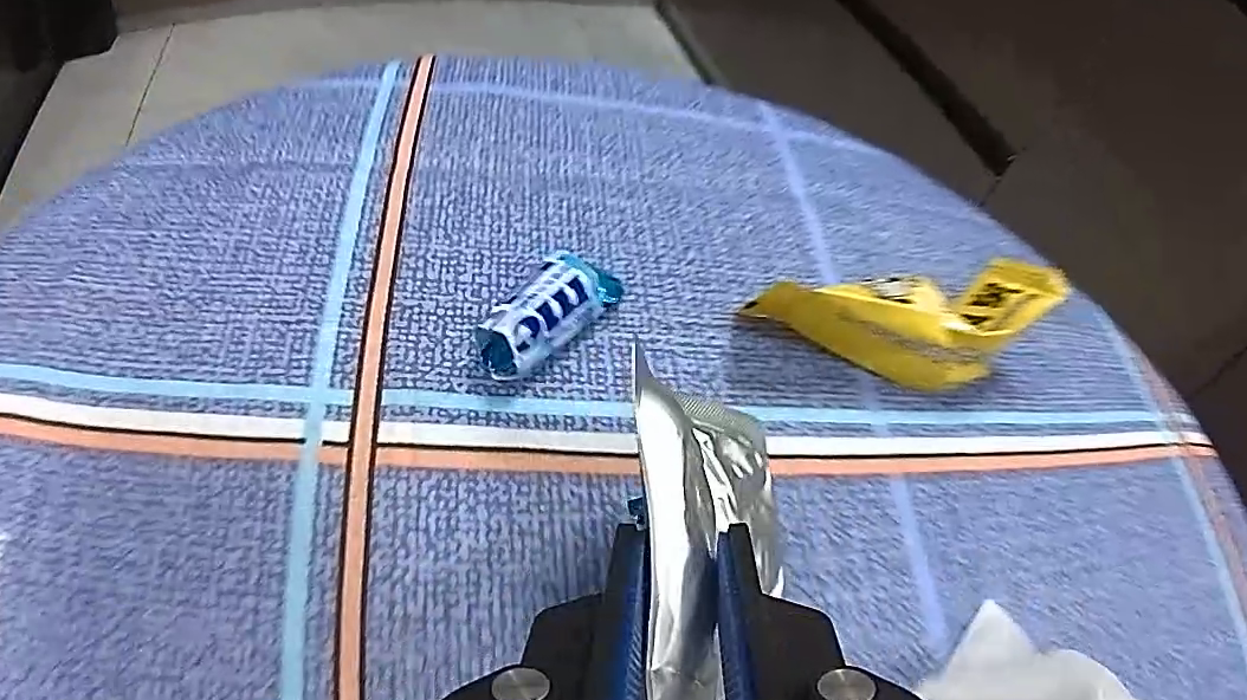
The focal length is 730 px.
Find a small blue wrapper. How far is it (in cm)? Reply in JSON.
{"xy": [543, 315], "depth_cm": 20.3}
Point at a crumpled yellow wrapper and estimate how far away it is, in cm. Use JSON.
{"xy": [916, 321], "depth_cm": 21.3}
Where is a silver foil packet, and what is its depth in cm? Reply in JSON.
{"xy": [703, 517], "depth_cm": 13.1}
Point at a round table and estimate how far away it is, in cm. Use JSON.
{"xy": [110, 315], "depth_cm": 17.0}
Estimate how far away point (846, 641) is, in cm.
18.0
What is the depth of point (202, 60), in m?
1.065
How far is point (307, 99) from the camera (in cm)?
24.3
